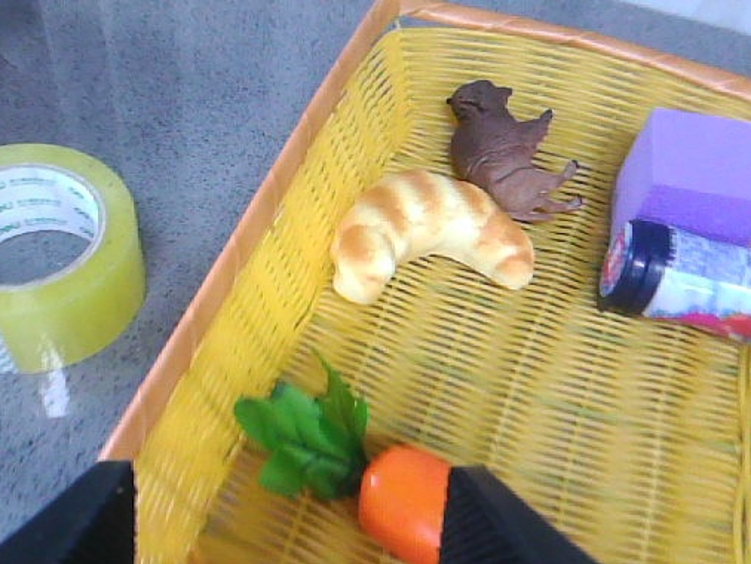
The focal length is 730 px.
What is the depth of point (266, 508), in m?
0.30
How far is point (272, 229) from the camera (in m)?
0.33
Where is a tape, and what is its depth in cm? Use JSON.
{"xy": [0, 193], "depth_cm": 37.8}
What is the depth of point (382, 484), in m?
0.28
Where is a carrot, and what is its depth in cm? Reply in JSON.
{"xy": [313, 437], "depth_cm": 30.4}
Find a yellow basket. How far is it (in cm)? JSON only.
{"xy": [624, 423], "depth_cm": 34.9}
